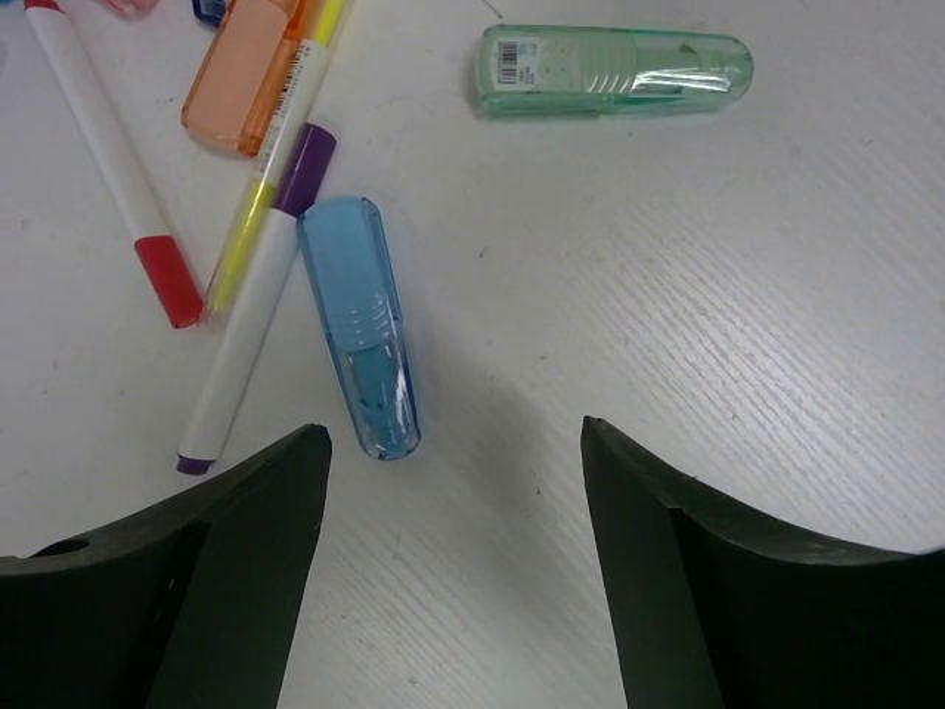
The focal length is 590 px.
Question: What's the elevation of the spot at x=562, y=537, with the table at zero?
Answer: Roughly 0.000 m

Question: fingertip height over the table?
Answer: Roughly 0.044 m

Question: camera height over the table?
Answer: Roughly 0.192 m

